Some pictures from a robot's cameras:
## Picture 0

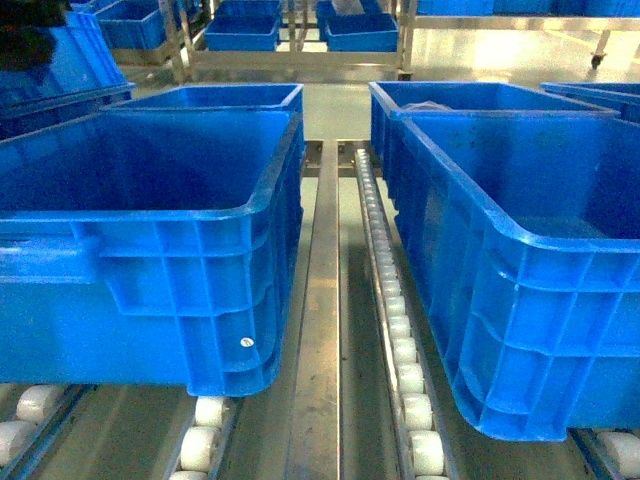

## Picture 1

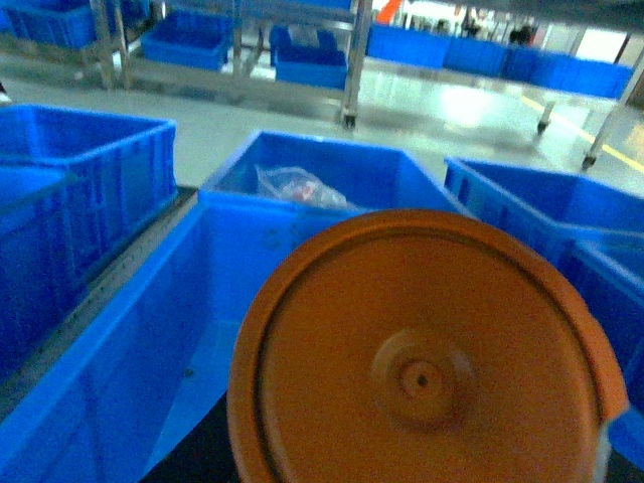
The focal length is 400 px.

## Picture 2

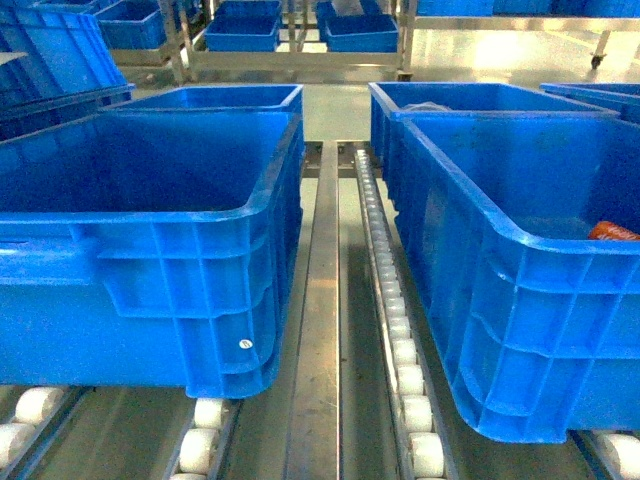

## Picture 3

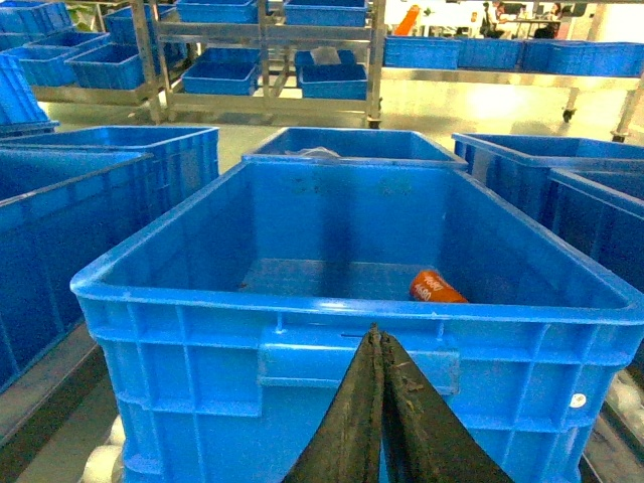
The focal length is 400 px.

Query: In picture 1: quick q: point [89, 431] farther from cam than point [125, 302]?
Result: Nope
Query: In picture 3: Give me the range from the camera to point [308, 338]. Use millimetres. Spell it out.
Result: Two hundred eight millimetres
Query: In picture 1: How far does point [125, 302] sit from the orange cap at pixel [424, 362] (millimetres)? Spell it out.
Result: Two hundred thirty millimetres
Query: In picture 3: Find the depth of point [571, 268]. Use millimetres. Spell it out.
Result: Two hundred eighty-one millimetres
